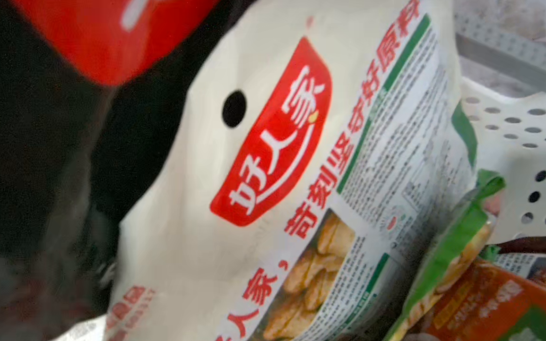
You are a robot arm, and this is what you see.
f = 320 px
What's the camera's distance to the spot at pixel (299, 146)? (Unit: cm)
Somewhere near 9.8 cm.
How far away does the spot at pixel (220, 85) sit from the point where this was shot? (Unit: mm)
Depth: 74 mm.
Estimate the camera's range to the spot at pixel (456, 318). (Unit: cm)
It's roughly 17.1 cm from the lens.
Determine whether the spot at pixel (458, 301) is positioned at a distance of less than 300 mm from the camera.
Yep
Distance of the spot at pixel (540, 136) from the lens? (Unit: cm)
It's roughly 24.5 cm from the lens.
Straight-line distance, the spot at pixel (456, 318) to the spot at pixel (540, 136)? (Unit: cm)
It comes to 14.2 cm.
